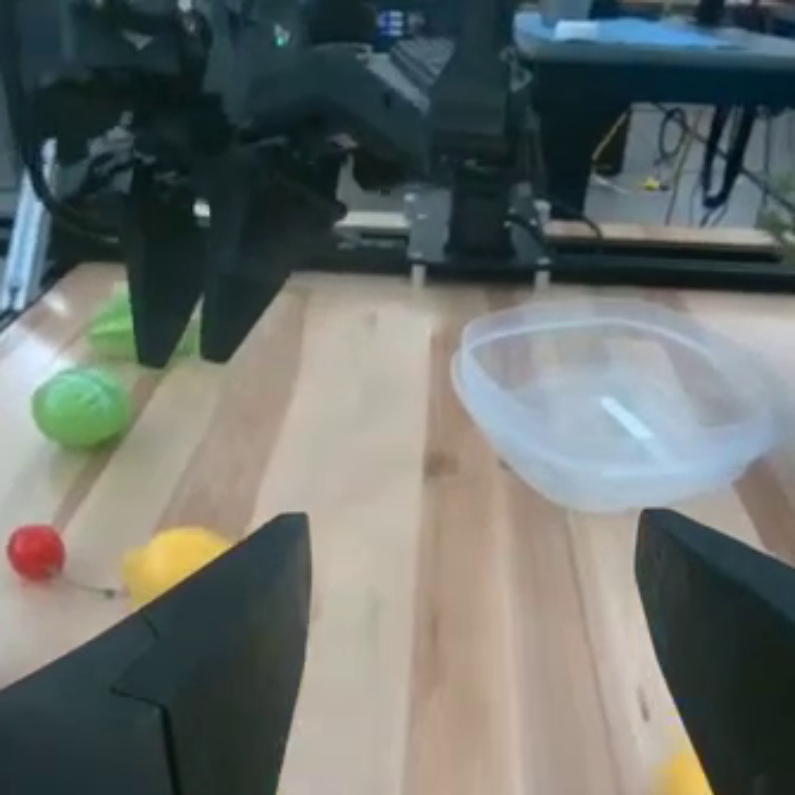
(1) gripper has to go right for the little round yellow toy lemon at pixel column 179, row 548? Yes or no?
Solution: No.
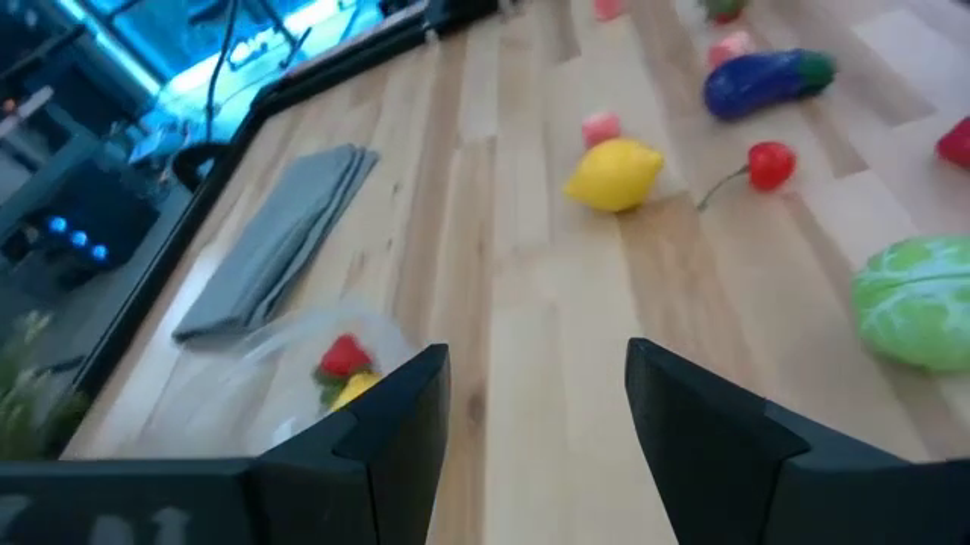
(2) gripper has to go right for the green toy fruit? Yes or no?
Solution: Yes.
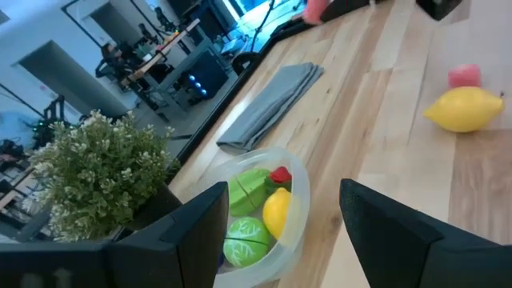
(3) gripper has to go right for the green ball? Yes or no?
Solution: No.
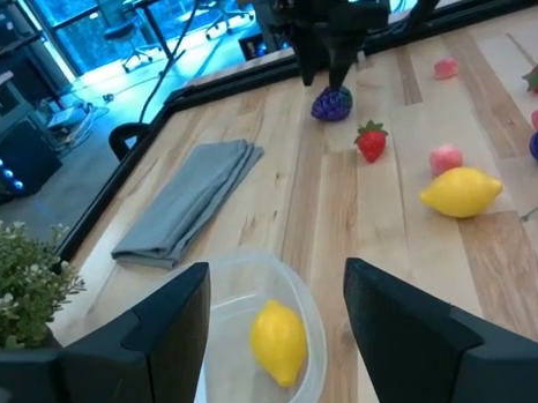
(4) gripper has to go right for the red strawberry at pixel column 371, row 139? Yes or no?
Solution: Yes.
